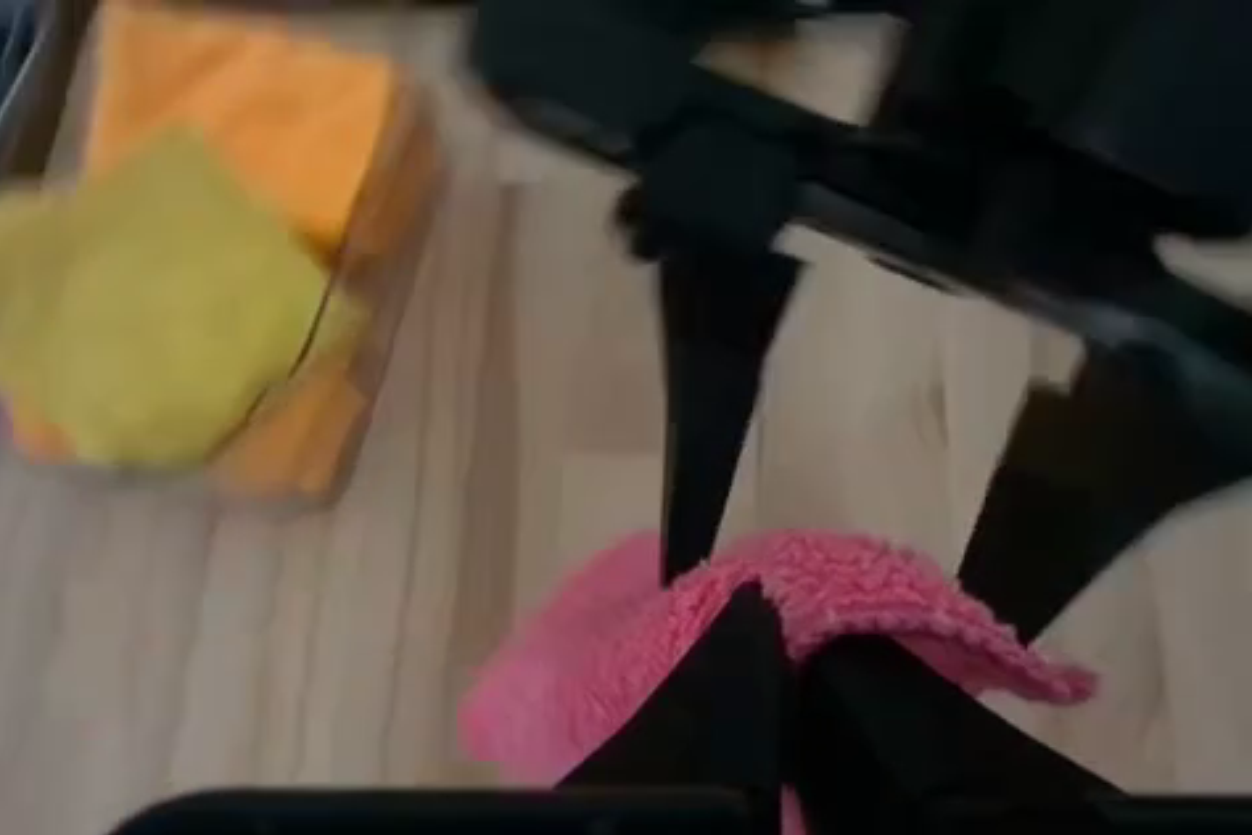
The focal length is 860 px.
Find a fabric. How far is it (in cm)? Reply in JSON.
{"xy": [283, 96], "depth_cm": 38.7}
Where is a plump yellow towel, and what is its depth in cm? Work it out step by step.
Position in the image: (133, 289)
Edge pixels: (6, 392), (247, 194)
Apparent size = sqrt((247 - 6)^2 + (392 - 194)^2) = 312 px
Physical size: about 11.2 cm
Distance from the camera = focal length * physical size / apparent size = 860 * 11.2 / 312 = 30.9 cm
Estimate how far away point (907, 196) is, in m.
0.142
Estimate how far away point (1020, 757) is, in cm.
6.3
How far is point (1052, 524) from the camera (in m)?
0.166
